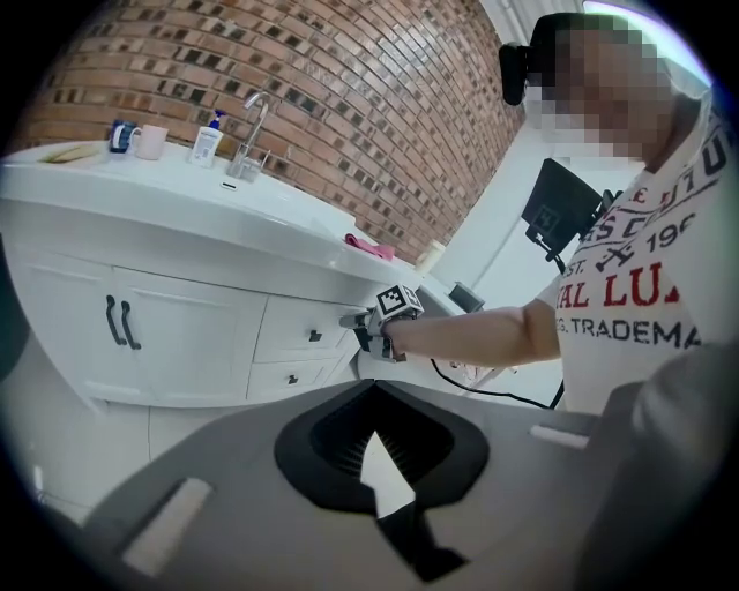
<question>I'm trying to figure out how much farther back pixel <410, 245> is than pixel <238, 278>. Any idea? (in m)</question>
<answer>Approx. 1.081 m.</answer>
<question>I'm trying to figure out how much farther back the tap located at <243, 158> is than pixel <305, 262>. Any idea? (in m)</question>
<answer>Approx. 0.157 m.</answer>
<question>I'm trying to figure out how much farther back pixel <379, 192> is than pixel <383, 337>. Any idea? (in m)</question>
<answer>Approx. 0.613 m.</answer>
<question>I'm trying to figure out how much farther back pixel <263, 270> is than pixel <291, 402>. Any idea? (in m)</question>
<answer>Approx. 0.217 m.</answer>
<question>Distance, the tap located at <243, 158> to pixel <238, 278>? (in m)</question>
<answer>Approx. 0.602 m.</answer>
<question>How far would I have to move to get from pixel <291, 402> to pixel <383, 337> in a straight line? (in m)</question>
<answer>Approx. 0.281 m.</answer>
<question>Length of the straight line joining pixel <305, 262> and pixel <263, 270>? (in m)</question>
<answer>Approx. 0.080 m.</answer>
